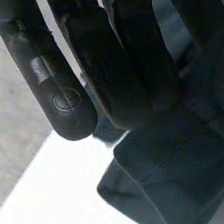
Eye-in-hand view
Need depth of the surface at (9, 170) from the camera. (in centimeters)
about 69.6 centimeters
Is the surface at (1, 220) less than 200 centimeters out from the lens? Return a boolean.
true
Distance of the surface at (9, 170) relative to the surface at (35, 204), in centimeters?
about 15.3 centimeters
